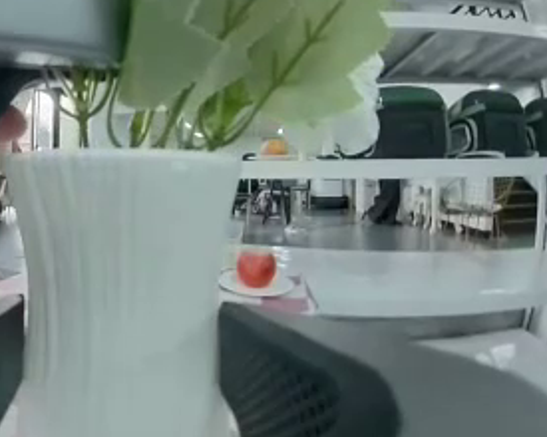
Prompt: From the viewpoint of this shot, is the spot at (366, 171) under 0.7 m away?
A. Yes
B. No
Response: B

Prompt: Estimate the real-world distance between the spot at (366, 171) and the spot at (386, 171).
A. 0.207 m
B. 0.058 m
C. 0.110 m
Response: B

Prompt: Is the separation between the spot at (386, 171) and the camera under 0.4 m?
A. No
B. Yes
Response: A

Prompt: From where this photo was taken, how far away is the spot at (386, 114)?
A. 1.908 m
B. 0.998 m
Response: B

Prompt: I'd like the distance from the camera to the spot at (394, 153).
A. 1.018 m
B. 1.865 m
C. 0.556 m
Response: A

